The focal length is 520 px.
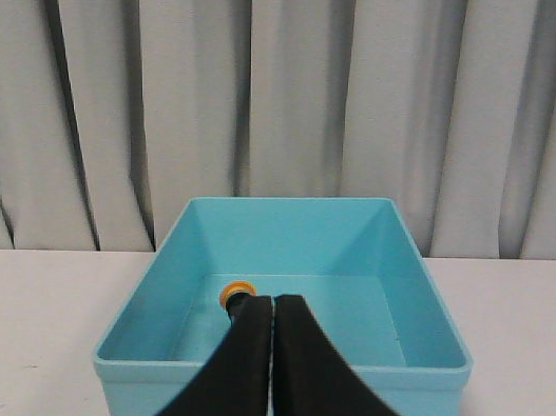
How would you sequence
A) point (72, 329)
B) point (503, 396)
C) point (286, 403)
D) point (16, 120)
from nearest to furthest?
point (286, 403) < point (503, 396) < point (72, 329) < point (16, 120)

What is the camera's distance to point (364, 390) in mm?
77

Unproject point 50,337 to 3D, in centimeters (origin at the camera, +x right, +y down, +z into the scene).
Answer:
(-23.2, 13.2, 53.0)

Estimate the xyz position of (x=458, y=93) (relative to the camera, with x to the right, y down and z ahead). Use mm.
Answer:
(199, -127, 578)

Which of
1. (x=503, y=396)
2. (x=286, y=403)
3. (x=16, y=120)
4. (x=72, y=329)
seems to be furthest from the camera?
(x=16, y=120)

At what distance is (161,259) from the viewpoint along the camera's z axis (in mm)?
485

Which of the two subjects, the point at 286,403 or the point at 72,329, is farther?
the point at 72,329

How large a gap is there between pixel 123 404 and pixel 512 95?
48.9cm

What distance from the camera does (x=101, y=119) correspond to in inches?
24.11

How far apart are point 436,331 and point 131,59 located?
1.478 ft

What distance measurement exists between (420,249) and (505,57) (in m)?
0.254

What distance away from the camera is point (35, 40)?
22.50 inches

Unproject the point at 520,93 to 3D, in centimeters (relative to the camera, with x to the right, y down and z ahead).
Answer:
(27.1, -12.8, 58.8)

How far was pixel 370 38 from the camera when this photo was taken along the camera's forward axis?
55.3cm

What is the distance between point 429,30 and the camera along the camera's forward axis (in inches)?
22.06

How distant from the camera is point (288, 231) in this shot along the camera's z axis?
24.27 inches

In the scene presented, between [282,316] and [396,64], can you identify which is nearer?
[282,316]

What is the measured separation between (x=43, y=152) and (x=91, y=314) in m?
0.206

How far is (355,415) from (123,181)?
62.2cm

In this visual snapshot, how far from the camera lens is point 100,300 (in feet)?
1.942

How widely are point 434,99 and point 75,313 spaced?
1.542ft

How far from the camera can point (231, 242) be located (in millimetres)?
628
